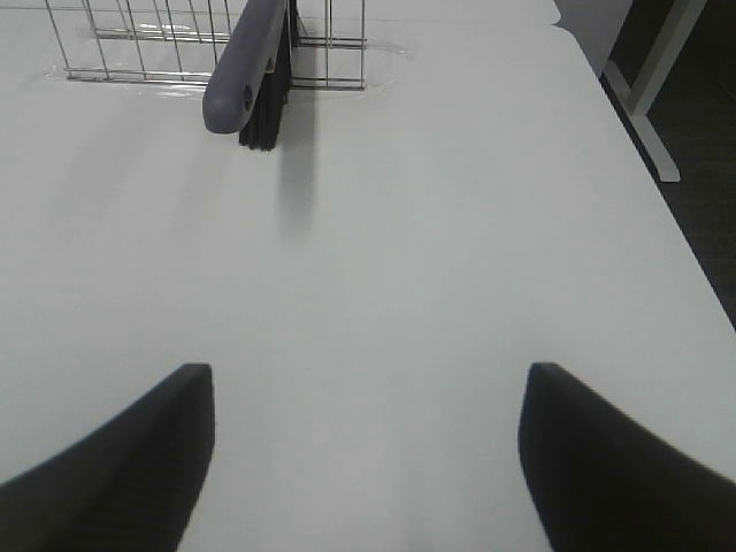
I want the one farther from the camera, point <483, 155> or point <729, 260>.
point <729, 260>
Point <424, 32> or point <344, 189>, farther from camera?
point <424, 32>
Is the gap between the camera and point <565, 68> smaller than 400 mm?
no
